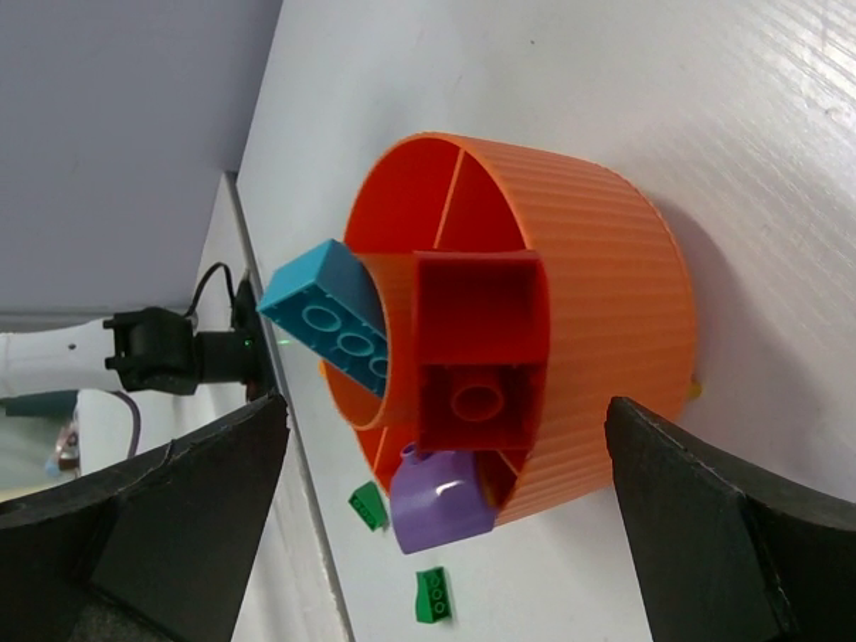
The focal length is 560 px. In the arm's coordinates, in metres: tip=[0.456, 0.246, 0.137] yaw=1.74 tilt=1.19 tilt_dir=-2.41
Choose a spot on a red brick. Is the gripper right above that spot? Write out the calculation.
Red brick: pixel (481, 347)
Going straight down, the gripper lands at: (444, 406)
Gap right in the image ≈ 0.017 m
Gap up in the image ≈ 0.015 m
Image right, in the arm's axes = (cos(yaw), sin(yaw)) = (cos(1.74), sin(1.74)) = (-0.168, 0.986)
Image up, in the arm's axes = (-sin(yaw), cos(yaw)) = (-0.986, -0.168)
Move = gap right * image right + gap up * image up = 0.017 * (-0.168, 0.986) + 0.015 * (-0.986, -0.168) = (-0.018, 0.014) m
Goal = tip + move = (0.456, 0.246) + (-0.018, 0.014) = (0.438, 0.260) m
Distance to move = sqrt((-0.018)^2 + 0.014^2) = 0.023 m
Lined up (within 0.02 m)? 0.023 >= 0.02, so no
